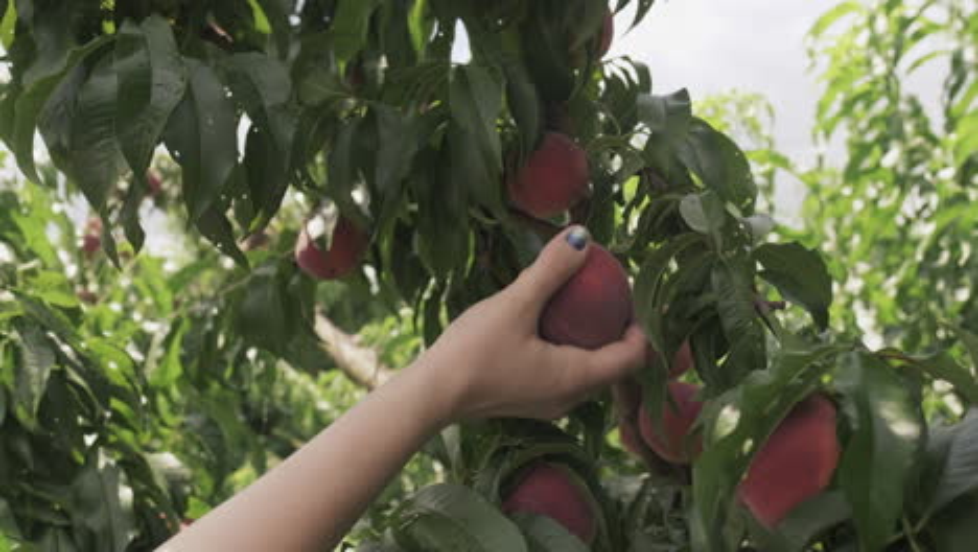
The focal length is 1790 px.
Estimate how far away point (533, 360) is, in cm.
114.2
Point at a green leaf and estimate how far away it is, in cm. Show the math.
Position in the image: (145, 105)
Endpoints: (132, 245), (153, 15)
Size in pixels = sqrt((153 - 132)^2 + (245 - 15)^2) = 231 px
Actual size ≈ 14.3 cm
Depth = focal length * actual size / size in pixels = 1790 * 14.3 / 231 = 110.8 cm
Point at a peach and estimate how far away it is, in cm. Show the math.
Position in the image: (793, 461)
Endpoints: (757, 519), (830, 402)
Size in pixels = sqrt((830 - 757)^2 + (519 - 402)^2) = 138 px
Actual size ≈ 7.8 cm
Depth = focal length * actual size / size in pixels = 1790 * 7.8 / 138 = 101.2 cm
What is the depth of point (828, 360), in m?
0.985
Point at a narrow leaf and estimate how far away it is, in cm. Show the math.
Position in the image: (799, 277)
Endpoints: (767, 245), (828, 314)
Size in pixels = sqrt((828 - 767)^2 + (314 - 245)^2) = 92 px
Actual size ≈ 5.9 cm
Depth = focal length * actual size / size in pixels = 1790 * 5.9 / 92 = 114.8 cm
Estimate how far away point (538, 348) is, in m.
1.145
